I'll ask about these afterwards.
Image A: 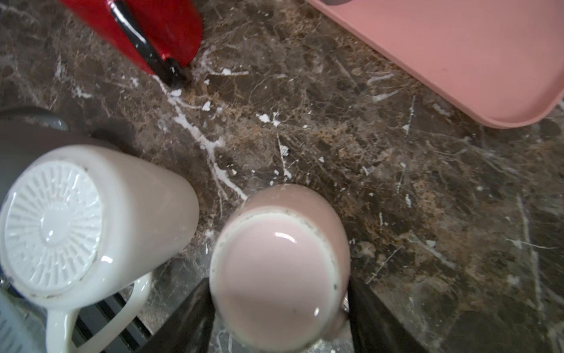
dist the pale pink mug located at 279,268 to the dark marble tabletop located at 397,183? 14 centimetres
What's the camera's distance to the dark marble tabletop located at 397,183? 17 centimetres
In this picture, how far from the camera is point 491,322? 15 centimetres
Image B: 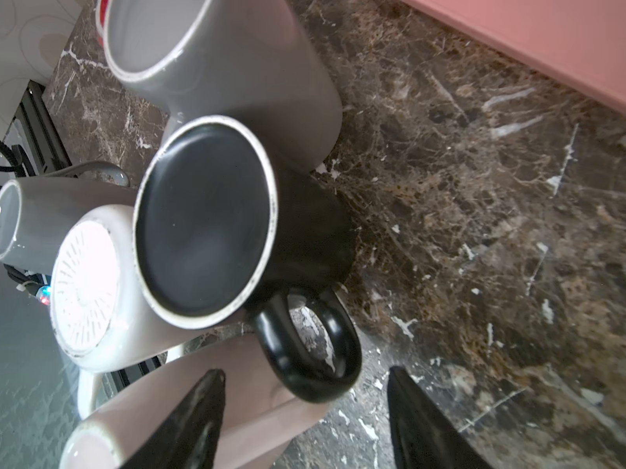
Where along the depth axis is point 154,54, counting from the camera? 10 centimetres
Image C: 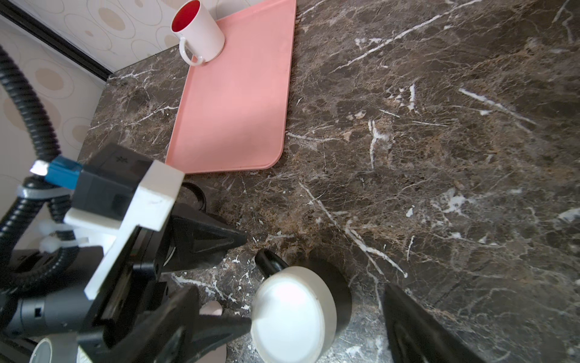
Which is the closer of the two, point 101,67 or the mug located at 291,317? the mug located at 291,317
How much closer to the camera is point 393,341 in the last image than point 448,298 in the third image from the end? 7 centimetres
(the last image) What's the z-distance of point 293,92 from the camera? 37 centimetres
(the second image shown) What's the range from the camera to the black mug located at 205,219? 10 centimetres
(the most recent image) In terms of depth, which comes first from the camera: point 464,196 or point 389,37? point 464,196
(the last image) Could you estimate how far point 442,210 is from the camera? 23 centimetres
